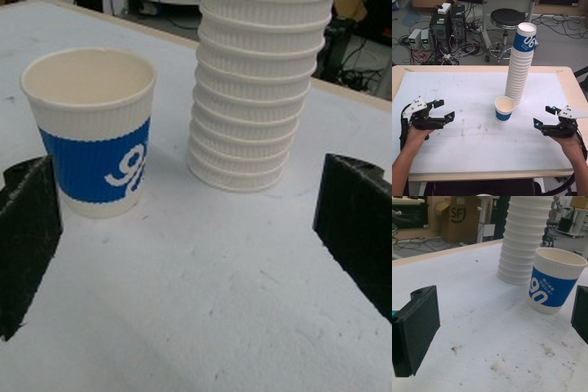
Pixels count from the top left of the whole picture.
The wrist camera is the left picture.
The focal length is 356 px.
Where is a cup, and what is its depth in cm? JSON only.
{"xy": [95, 129], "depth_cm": 19.1}
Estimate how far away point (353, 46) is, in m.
2.304
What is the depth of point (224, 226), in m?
0.242
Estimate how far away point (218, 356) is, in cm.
17.6
